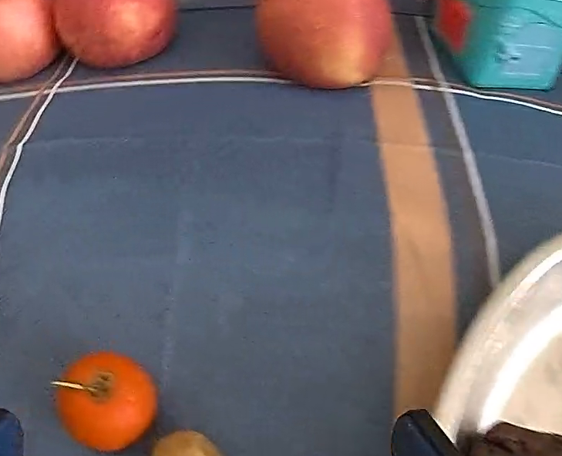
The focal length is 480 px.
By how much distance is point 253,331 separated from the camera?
0.176 metres

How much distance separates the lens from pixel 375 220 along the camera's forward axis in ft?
0.651

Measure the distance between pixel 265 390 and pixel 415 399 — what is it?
56mm

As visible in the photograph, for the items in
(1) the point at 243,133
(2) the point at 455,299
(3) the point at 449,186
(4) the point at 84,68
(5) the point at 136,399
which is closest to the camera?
(5) the point at 136,399

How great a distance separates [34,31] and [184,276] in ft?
0.633

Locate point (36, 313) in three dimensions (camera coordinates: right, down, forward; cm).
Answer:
(-10.4, 3.6, 18.1)

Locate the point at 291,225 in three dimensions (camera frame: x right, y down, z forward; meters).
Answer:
(0.005, -0.001, 0.198)

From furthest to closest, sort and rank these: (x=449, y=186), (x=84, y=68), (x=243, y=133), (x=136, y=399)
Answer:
1. (x=84, y=68)
2. (x=243, y=133)
3. (x=449, y=186)
4. (x=136, y=399)

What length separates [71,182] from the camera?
0.705 ft

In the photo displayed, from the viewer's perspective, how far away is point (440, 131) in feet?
0.755

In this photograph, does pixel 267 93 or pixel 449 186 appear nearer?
pixel 449 186

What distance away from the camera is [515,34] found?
8.78 inches

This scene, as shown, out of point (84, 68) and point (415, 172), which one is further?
point (84, 68)

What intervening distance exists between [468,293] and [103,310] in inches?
5.86

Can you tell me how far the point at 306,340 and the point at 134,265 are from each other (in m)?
0.078

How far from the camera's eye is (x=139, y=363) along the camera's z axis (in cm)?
16.9

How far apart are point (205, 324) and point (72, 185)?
0.101 metres

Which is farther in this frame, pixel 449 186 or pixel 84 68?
pixel 84 68

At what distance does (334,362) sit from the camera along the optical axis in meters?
0.169

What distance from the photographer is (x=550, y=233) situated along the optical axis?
19.5cm

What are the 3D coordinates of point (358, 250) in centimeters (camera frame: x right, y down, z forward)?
(3.2, 0.9, 19.1)

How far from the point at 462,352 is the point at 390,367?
0.033 metres

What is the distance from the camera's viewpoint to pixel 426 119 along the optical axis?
0.236 m
